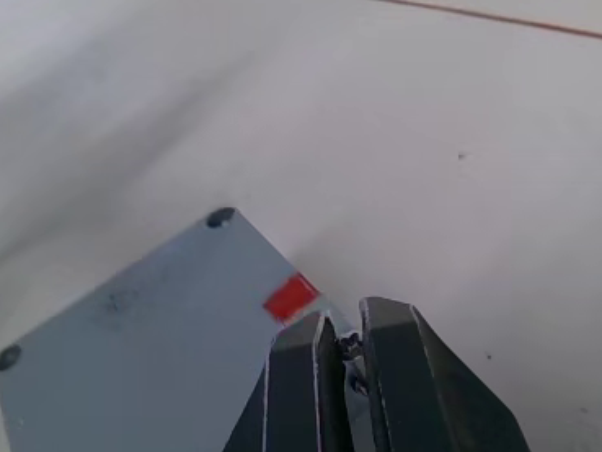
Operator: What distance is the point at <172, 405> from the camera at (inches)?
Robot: 4.7 in
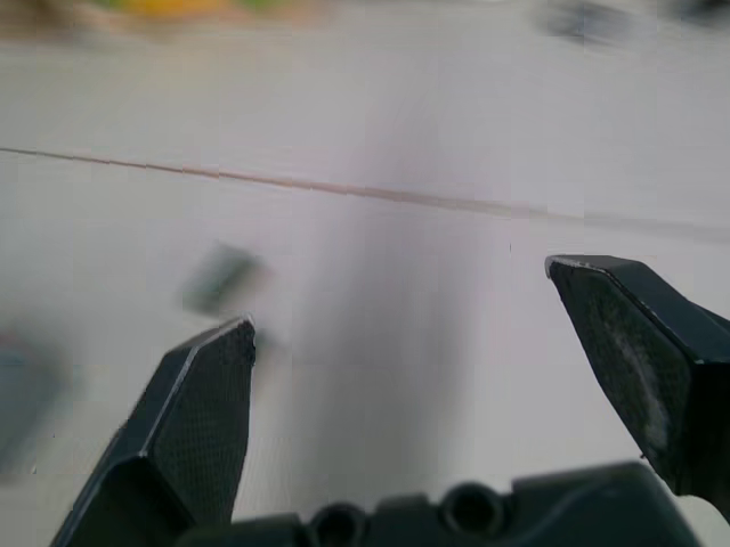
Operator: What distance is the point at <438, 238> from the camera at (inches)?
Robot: 11.8 in
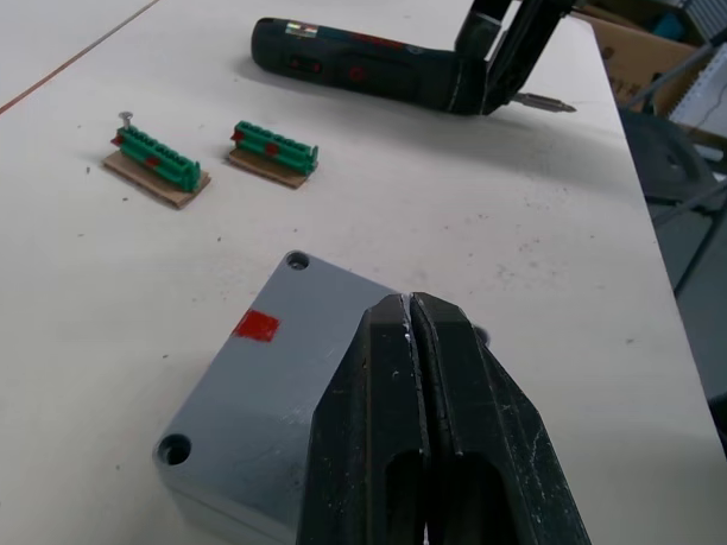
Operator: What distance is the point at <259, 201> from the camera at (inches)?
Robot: 9.7 in
